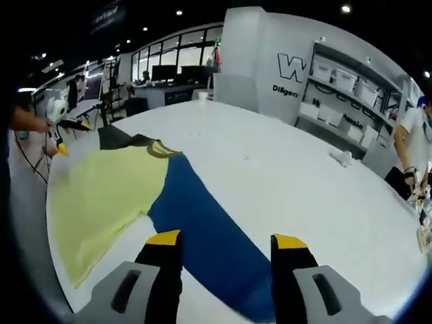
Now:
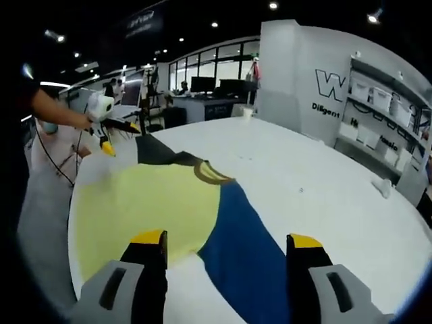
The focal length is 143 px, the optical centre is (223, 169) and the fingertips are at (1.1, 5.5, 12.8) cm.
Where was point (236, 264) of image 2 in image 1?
[180, 221]
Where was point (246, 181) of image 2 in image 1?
[194, 154]
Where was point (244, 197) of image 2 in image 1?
[188, 166]
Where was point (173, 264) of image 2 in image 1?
[127, 226]
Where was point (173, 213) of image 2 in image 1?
[128, 185]
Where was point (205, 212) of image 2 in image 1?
[154, 182]
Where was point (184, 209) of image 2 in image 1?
[137, 181]
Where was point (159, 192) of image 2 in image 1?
[117, 170]
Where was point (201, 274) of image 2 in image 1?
[150, 231]
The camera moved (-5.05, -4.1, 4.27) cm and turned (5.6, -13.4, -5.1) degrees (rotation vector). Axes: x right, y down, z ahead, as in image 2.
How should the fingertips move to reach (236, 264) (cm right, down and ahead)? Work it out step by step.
Match in image 1: (180, 221)
Lens distortion: too large to triangulate
Estimated depth ≈ 19.0 cm
Right of the camera ≈ 2.0 cm
Down from the camera ≈ 15.2 cm
Offset = (right, down, depth) - fingertips = (2.0, 15.2, 19.0) - (1.1, 5.5, 12.8) = (0.9, 9.7, 6.2) cm
Would the fingertips close on that exact spot? no
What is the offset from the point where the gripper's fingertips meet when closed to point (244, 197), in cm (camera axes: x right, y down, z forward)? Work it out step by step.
Match in image 1: (188, 166)
Lens distortion: small
Without the rotation = (188, 166) rotated by (-5.6, 13.4, 5.1) degrees = (222, 178)
Parallax in x = 222 - 244 = -22 px
Pixels from centre = 222 - 223 = -1 px
Depth = (focal length * move right - pixels from centre * move ahead) / parallax = (143 * (-5.05) - (-1) * 4.27) / (-22) = (-722.15 - (-4.27)) / (-22) = -717.88 / (-22) = 32.6 cm
Right of the camera ≈ 4.7 cm
Down from the camera ≈ 6.6 cm
Offset = (right, down, depth) - fingertips = (4.7, 6.6, 32.6) - (1.1, 5.5, 12.8) = (3.6, 1.1, 19.8) cm
Would the fingertips close on that exact spot? no
